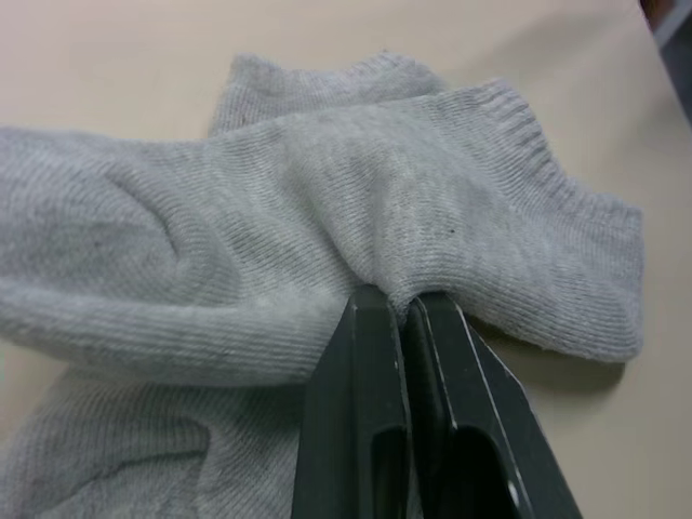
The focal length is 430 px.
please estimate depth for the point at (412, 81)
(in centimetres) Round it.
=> 16 cm from the camera.
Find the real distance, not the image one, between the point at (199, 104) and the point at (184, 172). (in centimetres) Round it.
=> About 5 cm, straight-line.
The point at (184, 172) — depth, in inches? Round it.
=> About 4 in.
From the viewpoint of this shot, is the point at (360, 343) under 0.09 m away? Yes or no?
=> Yes
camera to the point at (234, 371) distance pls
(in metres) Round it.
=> It's about 0.07 m away.
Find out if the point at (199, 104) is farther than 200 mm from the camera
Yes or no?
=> No
